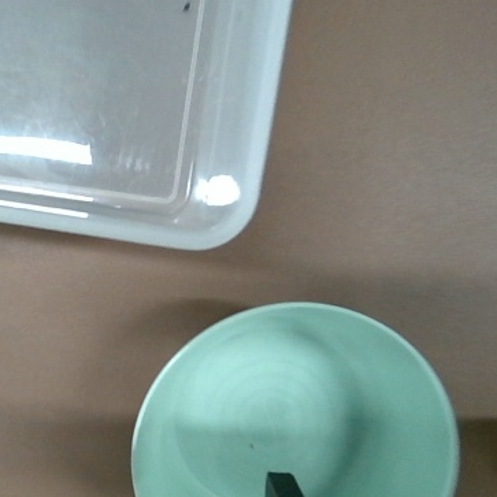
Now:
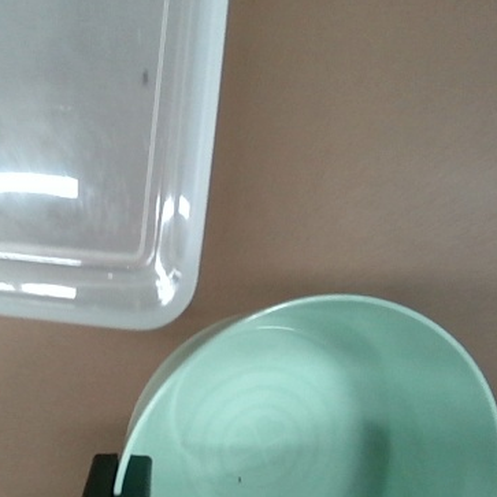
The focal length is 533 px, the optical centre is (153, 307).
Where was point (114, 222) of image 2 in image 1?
[147, 162]
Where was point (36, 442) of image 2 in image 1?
[54, 393]
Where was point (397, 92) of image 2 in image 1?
[454, 35]
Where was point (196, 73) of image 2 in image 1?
[242, 5]
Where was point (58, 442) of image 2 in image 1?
[77, 394]
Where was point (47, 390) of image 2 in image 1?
[68, 339]
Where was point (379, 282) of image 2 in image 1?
[422, 239]
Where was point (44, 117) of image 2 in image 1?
[77, 45]
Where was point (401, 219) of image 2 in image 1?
[449, 173]
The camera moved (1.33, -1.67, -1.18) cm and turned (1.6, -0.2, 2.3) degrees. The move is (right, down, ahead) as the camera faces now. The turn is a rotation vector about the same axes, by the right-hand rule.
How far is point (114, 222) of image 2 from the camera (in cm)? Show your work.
Match in image 1: (147, 162)
Lens distortion: small
Corrected for the turn = (147, 162) rotated by (-1.6, 0.2, -2.3) degrees = (143, 178)
Disparity in y = 178 - 222 = -44 px
Pixels from centre = 178 - 307 = -129 px
Depth = (focal length * move down - pixels from centre * move ahead) / disparity = (533 * (-1.67) - (-129) * (-1.18)) / (-44) = (-890.11 - 152.22) / (-44) = -1042.33 / (-44) = 23.7 cm
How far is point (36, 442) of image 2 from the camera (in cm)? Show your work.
Match in image 1: (54, 393)
Lens distortion: small
Corrected for the turn = (54, 393) rotated by (-1.6, 0.2, -2.3) degrees = (59, 412)
Disparity in y = 412 - 442 = -30 px
Pixels from centre = 412 - 307 = 105 px
Depth = (focal length * move down - pixels from centre * move ahead) / disparity = (533 * (-1.67) - 105 * (-1.18)) / (-30) = (-890.11 - (-123.9)) / (-30) = -766.21 / (-30) = 25.5 cm
